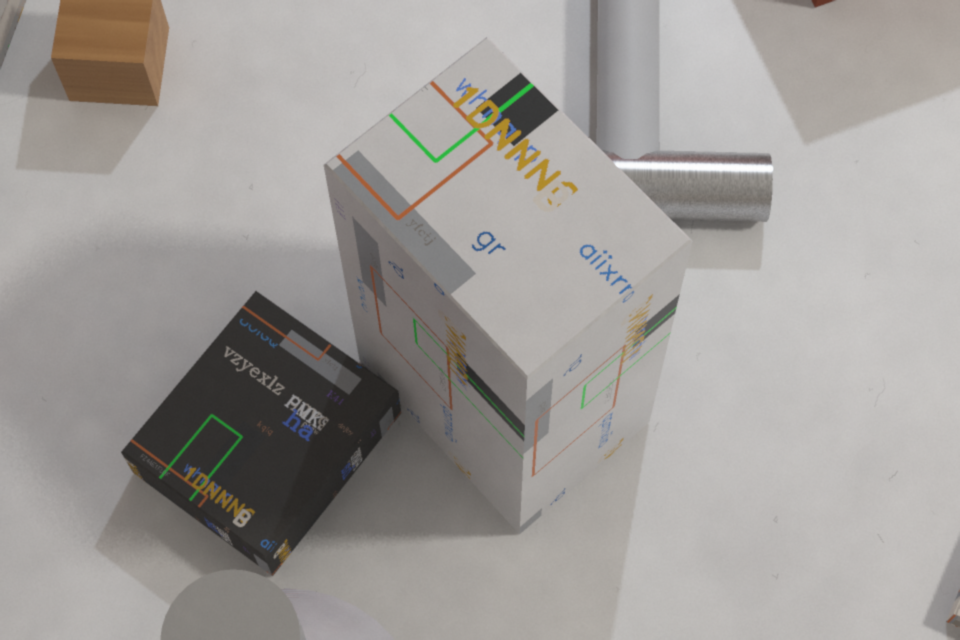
### How long would a straight line from point (442, 336) to the box at (263, 432) be?
It comes to 126 millimeters.

### How far does point (758, 194) lie from the point of view of this shot?
The depth is 766 millimeters.

### I want to know how far the cube at (111, 50) is from the camera.
That's 776 millimeters.

### How far away from the viewer does the box at (263, 432) sit?
I'd say 728 millimeters.

### In this picture, how far from the camera is point (442, 336)?
About 628 millimeters.

### From the camera, how far is point (271, 457)?
Roughly 724 millimeters.

### If you measured straight from point (758, 194) to the cube at (111, 50) with a ruler, what would you get?
~258 millimeters

### Estimate the real-world distance between point (823, 85) and point (271, 457).
About 275 millimeters.

